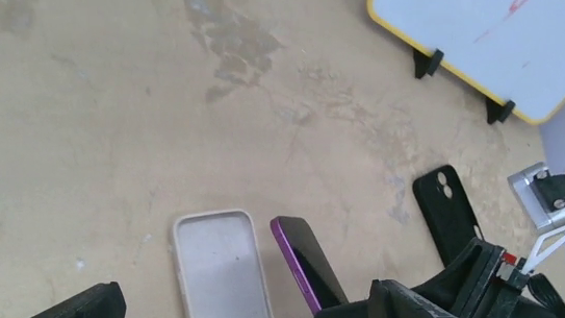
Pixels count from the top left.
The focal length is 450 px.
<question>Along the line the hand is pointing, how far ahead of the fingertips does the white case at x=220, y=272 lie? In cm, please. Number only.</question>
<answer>14.2</answer>
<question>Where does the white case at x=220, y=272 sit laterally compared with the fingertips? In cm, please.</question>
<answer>left: 3.6</answer>
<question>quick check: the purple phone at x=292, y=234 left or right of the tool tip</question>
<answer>right</answer>
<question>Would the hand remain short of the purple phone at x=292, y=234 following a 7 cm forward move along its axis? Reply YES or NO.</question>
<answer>YES.</answer>
